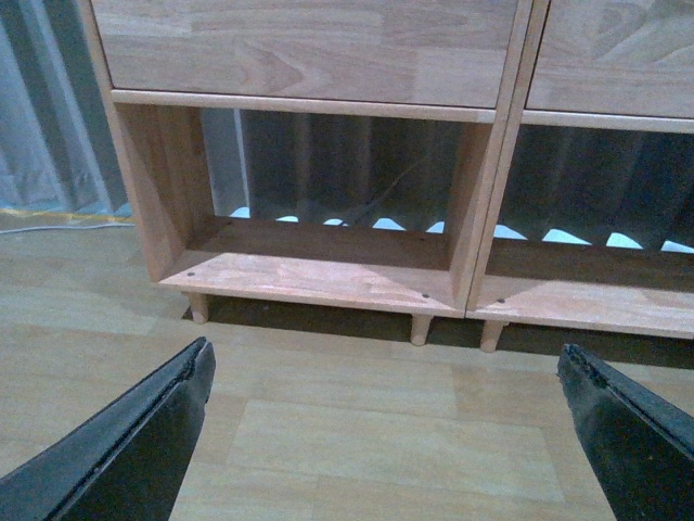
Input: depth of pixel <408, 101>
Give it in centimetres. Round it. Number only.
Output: 56
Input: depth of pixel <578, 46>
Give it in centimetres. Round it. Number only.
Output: 52
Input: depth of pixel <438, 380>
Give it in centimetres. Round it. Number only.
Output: 79
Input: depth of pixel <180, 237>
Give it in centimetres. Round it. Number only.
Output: 86
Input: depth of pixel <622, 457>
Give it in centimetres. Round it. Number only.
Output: 8
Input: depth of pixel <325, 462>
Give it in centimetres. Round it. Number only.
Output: 64
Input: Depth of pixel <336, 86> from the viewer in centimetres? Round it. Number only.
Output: 56
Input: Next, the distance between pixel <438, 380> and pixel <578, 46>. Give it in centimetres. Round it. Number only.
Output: 56
